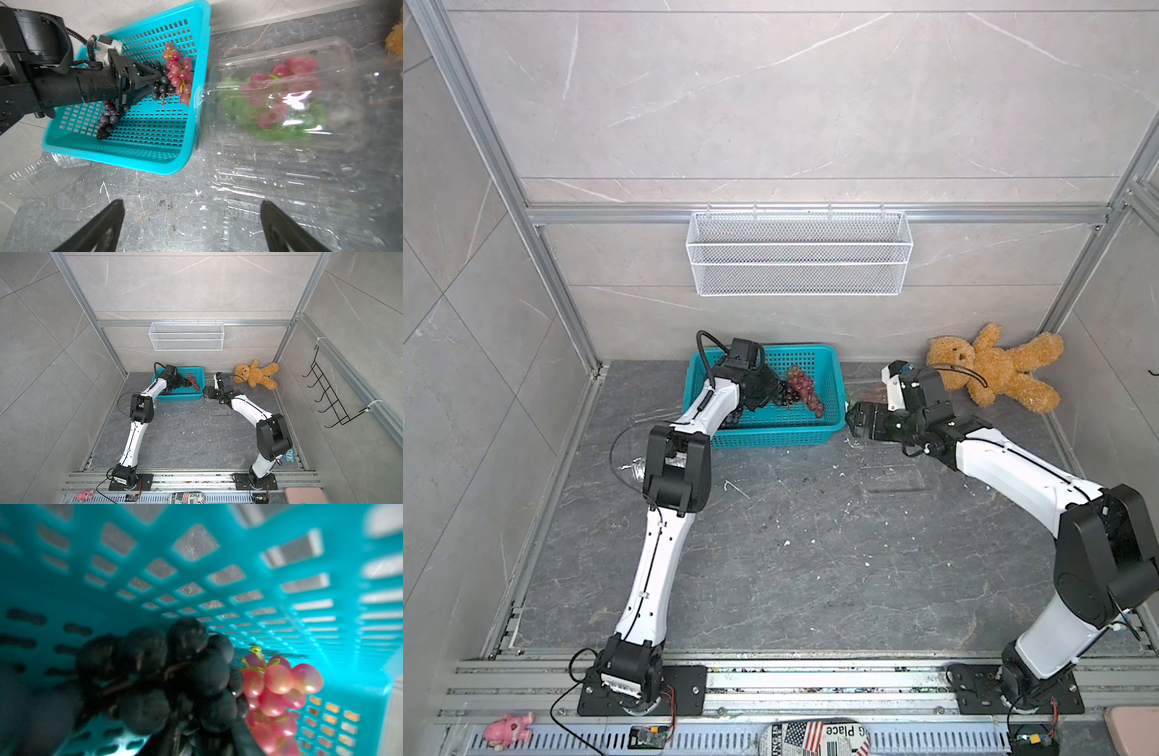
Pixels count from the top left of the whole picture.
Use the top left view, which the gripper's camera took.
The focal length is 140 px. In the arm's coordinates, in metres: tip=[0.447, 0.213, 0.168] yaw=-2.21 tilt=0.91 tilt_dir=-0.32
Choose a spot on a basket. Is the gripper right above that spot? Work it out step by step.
Basket: at (135, 161)
Going straight down, the gripper lands at: (230, 195)
Gap right in the picture ≈ -0.102 m
Gap up in the picture ≈ 0.040 m
Picture right, in the arm's axes = (cos(yaw), sin(yaw)) = (cos(-2.21), sin(-2.21)) = (-0.597, -0.803)
Picture up, in the arm's axes = (-sin(yaw), cos(yaw)) = (0.803, -0.597)
Move = gap right × picture right + gap up × picture up = -0.102 × (-0.597, -0.803) + 0.040 × (0.803, -0.597) = (0.093, 0.058) m
New position = tip + move = (0.447, 0.213) + (0.093, 0.058) = (0.540, 0.271) m
Distance to move = √(0.093² + 0.058²) = 0.110 m
Lined up (within 0.02 m)? 0.110 ≥ 0.02, so no
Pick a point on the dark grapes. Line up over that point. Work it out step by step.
Dark grapes: at (163, 87)
Going straight down, the gripper lands at: (230, 195)
Gap right in the picture ≈ -0.121 m
Gap up in the picture ≈ 0.201 m
Picture right, in the arm's axes = (cos(yaw), sin(yaw)) = (cos(-2.21), sin(-2.21)) = (-0.597, -0.803)
Picture up, in the arm's axes = (-sin(yaw), cos(yaw)) = (0.803, -0.597)
Move = gap right × picture right + gap up × picture up = -0.121 × (-0.597, -0.803) + 0.201 × (0.803, -0.597) = (0.234, -0.023) m
New position = tip + move = (0.447, 0.213) + (0.234, -0.023) = (0.681, 0.190) m
Distance to move = √(0.234² + (-0.023)²) = 0.235 m
Lined up before moving (within 0.02 m)? 0.235 ≥ 0.02, so no
